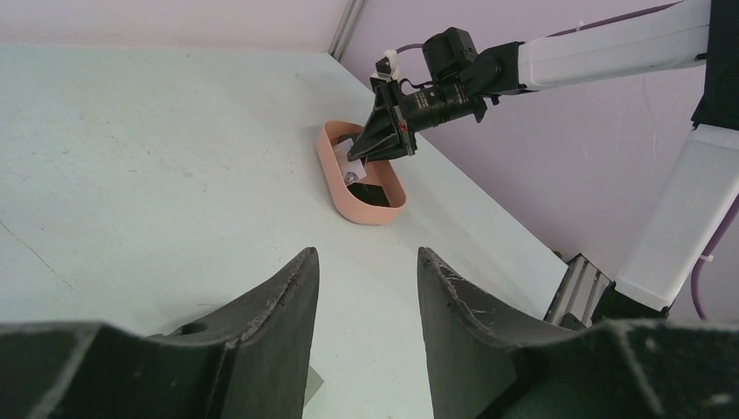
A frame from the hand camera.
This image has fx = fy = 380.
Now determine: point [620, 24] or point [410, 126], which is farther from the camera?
Point [410, 126]
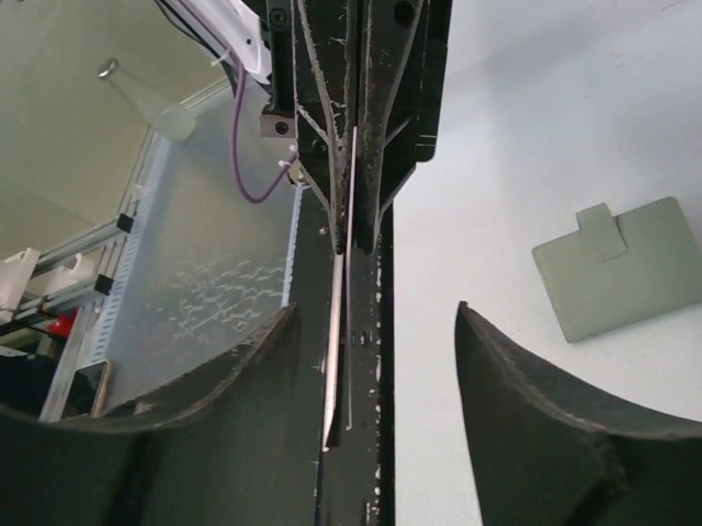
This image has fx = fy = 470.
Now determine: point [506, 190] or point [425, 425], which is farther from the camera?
Point [506, 190]
